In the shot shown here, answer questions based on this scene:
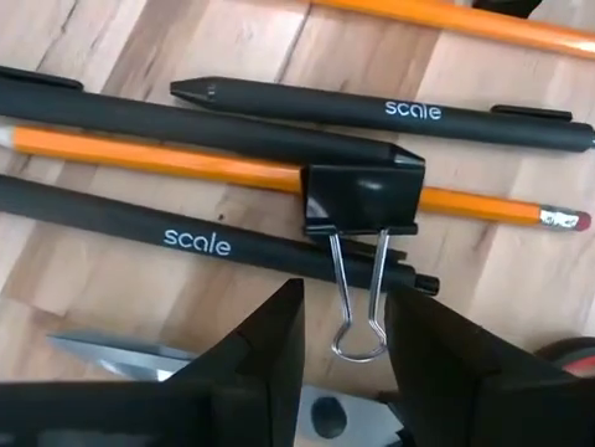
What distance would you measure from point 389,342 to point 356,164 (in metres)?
0.050

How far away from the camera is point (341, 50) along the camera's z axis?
12.8 cm

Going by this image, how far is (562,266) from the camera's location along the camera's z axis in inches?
5.29

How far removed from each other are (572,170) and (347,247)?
0.288ft

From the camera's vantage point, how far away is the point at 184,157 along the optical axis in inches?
4.54

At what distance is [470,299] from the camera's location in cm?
12.9

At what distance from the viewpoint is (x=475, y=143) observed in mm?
133

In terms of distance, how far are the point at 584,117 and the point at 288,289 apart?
0.124m

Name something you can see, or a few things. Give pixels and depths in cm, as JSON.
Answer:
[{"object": "black binder clip", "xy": [360, 200], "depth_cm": 10.8}, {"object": "orange pencil", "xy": [156, 159], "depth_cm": 11.4}]

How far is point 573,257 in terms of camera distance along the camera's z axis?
0.135 metres

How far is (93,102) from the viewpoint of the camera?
0.365 feet

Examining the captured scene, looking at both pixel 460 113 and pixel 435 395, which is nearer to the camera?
pixel 435 395

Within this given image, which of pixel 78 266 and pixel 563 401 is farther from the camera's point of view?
pixel 78 266

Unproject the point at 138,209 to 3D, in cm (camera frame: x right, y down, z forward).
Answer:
(-4.4, -0.4, 11.2)

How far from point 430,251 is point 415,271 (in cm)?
1.2

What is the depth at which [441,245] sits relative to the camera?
12.9 cm

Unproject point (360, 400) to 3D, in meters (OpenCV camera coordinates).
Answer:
(0.019, 0.053, 0.119)

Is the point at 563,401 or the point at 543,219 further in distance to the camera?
the point at 543,219
